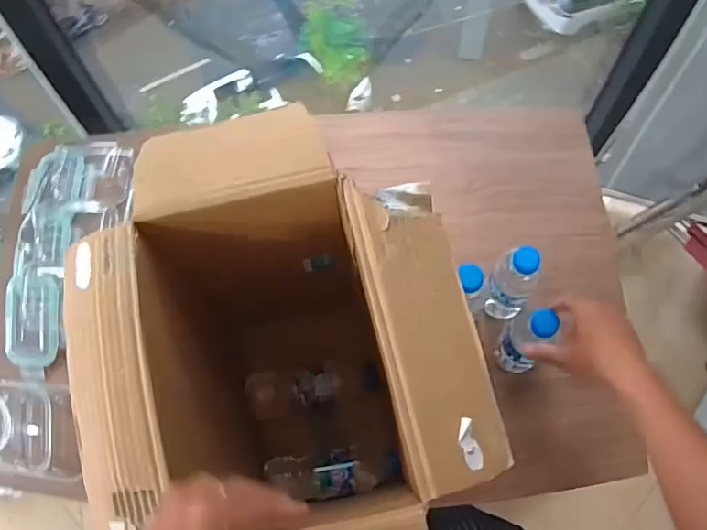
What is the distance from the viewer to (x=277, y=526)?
0.315 metres

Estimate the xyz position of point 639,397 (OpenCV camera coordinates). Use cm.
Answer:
(23.3, 11.3, 41.4)

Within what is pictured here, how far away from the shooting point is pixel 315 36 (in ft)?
20.020

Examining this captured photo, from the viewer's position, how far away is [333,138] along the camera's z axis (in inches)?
34.55

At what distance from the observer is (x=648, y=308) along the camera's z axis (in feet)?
4.819

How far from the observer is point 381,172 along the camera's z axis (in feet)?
2.700

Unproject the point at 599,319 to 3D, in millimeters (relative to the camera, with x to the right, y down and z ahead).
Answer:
(232, 54, 497)

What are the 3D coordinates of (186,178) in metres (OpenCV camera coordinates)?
(-0.129, -0.065, 0.416)

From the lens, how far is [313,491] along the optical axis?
2.053 feet

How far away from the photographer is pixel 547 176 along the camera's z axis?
79.0 cm

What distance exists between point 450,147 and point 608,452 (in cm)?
50.7

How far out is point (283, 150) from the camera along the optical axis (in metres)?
0.423

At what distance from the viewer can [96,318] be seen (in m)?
0.391
